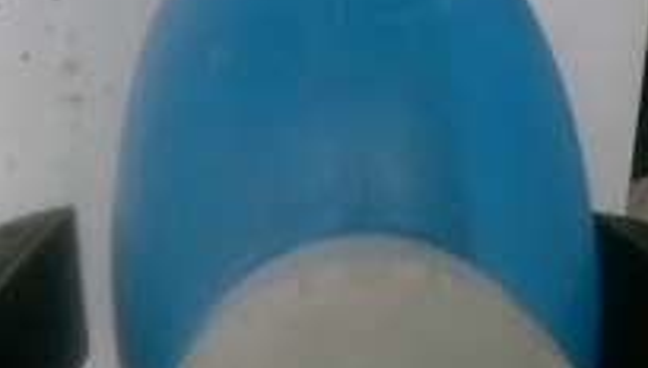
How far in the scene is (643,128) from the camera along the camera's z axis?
475 mm

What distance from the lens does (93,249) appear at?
0.232m

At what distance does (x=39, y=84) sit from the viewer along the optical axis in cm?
22.3

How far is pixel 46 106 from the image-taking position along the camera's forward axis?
22.4cm

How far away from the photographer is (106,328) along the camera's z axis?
0.237 metres

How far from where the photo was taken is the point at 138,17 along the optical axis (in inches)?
8.68

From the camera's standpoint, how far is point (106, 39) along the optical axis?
221 millimetres
